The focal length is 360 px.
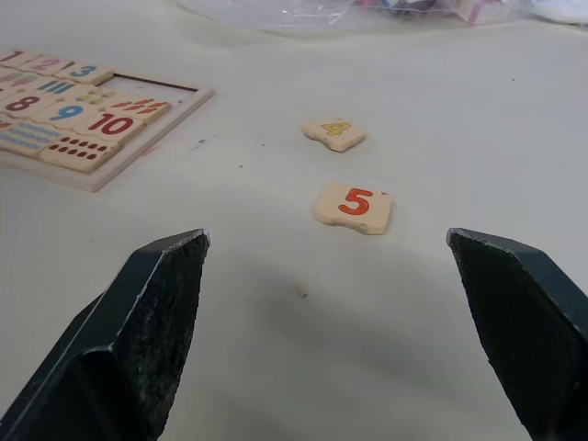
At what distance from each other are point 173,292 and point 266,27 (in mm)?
373

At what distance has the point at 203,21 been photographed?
39.5cm

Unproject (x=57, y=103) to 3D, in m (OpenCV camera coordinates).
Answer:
(-0.164, -0.080, 0.246)

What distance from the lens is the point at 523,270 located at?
0.070m

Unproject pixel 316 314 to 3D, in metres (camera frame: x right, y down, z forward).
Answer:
(0.008, 0.036, 0.136)

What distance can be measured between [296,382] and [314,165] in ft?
0.410

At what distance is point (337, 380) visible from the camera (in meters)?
0.117

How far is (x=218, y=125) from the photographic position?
0.789 feet

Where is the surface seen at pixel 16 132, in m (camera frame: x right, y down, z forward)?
(-0.170, -0.052, 0.217)

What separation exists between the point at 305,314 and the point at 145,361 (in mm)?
80

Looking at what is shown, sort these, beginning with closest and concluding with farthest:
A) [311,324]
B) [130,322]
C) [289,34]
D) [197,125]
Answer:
[130,322] < [311,324] < [197,125] < [289,34]

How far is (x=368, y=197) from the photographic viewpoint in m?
0.183

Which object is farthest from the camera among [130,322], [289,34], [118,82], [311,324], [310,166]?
[289,34]

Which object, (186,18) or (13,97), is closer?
(13,97)

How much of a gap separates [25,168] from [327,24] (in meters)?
0.321

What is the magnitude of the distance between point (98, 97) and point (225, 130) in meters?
0.100

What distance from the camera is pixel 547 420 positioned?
0.210 feet

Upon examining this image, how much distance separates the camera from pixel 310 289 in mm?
144

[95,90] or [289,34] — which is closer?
[95,90]

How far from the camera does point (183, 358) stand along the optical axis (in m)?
0.080

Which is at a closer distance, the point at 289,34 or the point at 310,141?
the point at 310,141

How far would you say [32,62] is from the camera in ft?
0.971

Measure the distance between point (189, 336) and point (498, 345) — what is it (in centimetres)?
7.0
